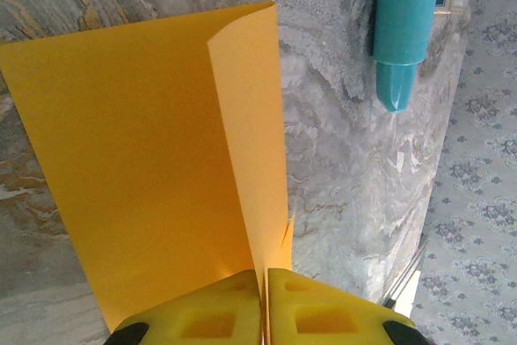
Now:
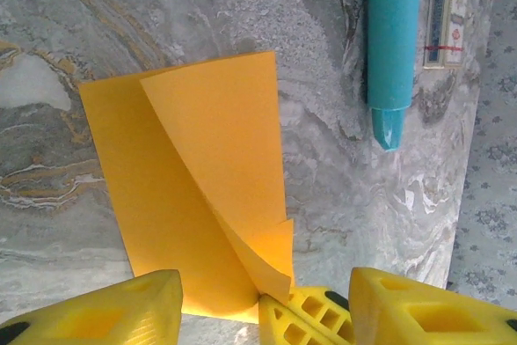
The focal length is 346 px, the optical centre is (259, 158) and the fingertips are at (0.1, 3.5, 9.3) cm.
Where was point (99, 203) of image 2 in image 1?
[24, 228]
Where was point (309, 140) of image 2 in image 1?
[311, 104]
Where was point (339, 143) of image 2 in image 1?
[342, 106]
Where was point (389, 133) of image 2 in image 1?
[398, 93]
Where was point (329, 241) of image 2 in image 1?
[325, 219]
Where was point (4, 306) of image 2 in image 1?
out of view
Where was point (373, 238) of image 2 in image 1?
[365, 207]
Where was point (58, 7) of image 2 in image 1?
out of view
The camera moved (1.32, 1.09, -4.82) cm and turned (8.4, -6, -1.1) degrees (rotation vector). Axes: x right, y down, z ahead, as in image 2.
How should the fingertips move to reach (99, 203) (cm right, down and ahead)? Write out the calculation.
Same point in image 1: (24, 228)
Lens distortion: small
Corrected for the turn = (24, 228) rotated by (-8.4, 6, 1.1) degrees = (64, 272)
Disparity in y = 272 - 203 = 69 px
Pixels from centre = 272 - 158 = 114 px
Depth = (focal length × move down - pixels from centre × move ahead) / disparity = (346 × 1.09 - 114 × (-4.82)) / 69 = (377.14 - (-549.48)) / 69 = 926.62 / 69 = 13.4 cm
Right of the camera = (x - centre x) × depth / focal length = (99 - 259) × 13.4 / 346 = -6.2 cm
Down from the camera = (y - centre y) × depth / focal length = (203 - 158) × 13.4 / 346 = 1.7 cm
Offset = (right, down, depth) - fingertips = (-6.2, 1.7, 13.4) - (0.1, 3.5, 9.3) = (-6.3, -1.8, 4.1) cm
Would the fingertips close on that exact spot? no
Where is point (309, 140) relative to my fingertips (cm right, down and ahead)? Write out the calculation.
Same point in image 1: (311, 104)
Lens distortion: small
Corrected for the turn = (311, 104) rotated by (-8.4, 6, 1.1) degrees = (349, 156)
Disparity in x = 349 - 309 = 40 px
Pixels from centre = 349 - 259 = 90 px
Depth = (focal length × move right - pixels from centre × move ahead) / disparity = (346 × 1.32 - 90 × (-4.82)) / 40 = (456.72 - (-433.8)) / 40 = 890.52 / 40 = 22.3 cm
Right of the camera = (x - centre x) × depth / focal length = (309 - 259) × 22.3 / 346 = 3.2 cm
Down from the camera = (y - centre y) × depth / focal length = (140 - 158) × 22.3 / 346 = -1.2 cm
Offset = (right, down, depth) - fingertips = (3.2, -1.2, 22.3) - (0.1, 3.5, 9.3) = (3.1, -4.7, 13.0) cm
Would the fingertips close on that exact spot? no
